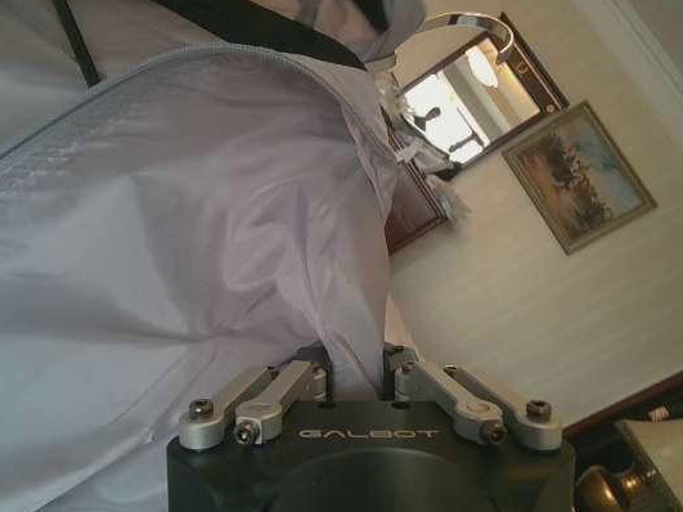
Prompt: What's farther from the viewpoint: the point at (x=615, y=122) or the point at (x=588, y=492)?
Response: point at (x=615, y=122)

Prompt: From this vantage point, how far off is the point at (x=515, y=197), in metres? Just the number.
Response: 3.41

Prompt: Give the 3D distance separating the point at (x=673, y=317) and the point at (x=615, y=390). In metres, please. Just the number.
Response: 0.59

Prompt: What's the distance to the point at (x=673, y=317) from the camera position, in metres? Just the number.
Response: 3.23

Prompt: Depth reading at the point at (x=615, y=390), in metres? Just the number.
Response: 3.34

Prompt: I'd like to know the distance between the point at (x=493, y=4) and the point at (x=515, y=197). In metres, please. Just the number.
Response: 1.31

